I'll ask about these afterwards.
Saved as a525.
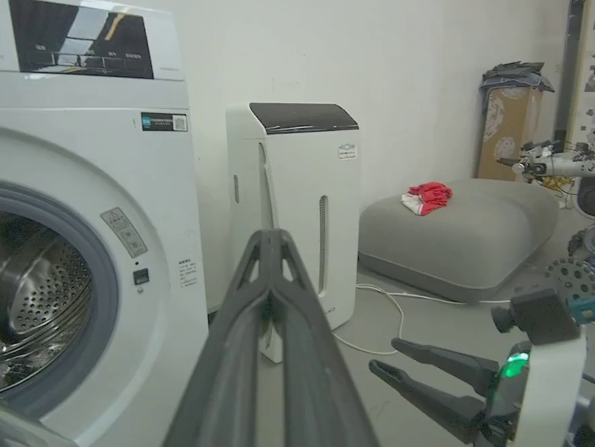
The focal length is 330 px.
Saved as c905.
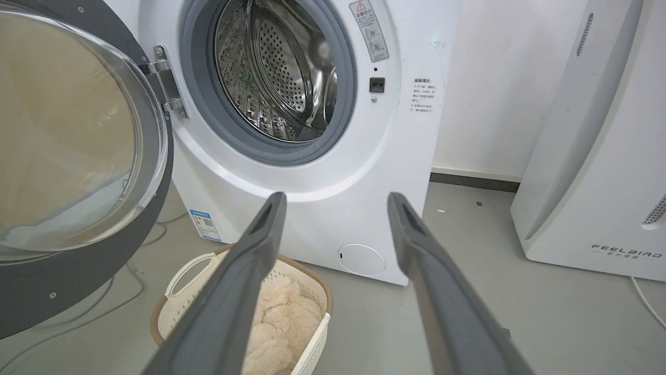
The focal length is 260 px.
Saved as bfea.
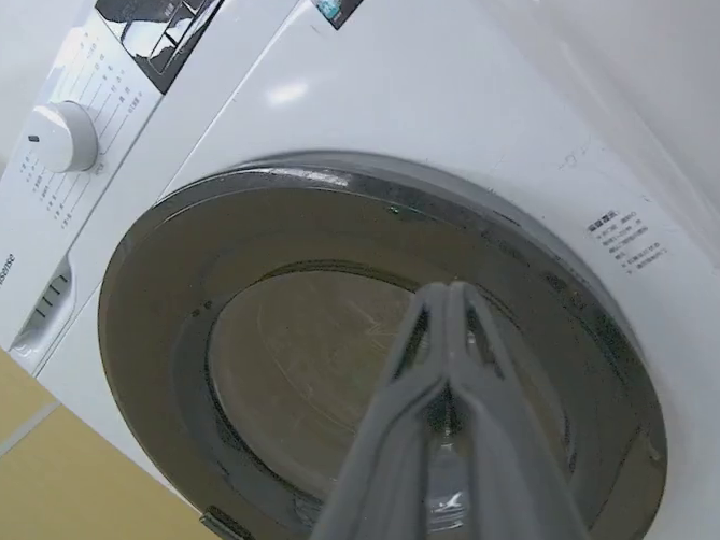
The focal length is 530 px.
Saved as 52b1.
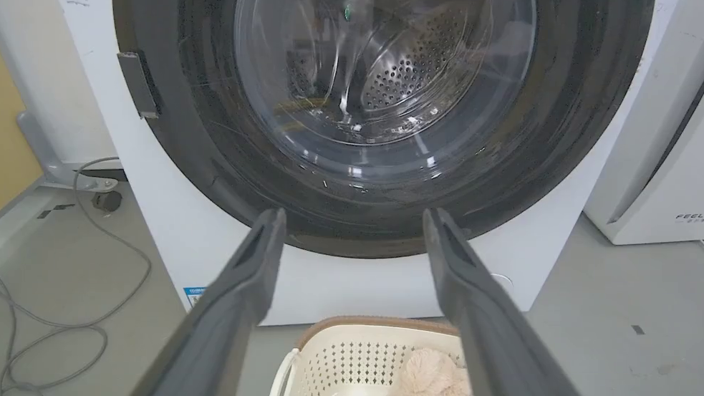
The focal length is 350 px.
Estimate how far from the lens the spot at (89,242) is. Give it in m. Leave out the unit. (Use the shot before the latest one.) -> 0.511
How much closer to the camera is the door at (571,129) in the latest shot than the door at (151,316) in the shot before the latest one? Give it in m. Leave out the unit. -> 0.106
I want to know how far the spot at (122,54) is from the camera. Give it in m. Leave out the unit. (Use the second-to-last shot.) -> 0.410
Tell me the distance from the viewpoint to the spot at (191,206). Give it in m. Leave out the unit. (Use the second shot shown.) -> 0.694
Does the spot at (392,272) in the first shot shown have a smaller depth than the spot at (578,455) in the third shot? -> nope
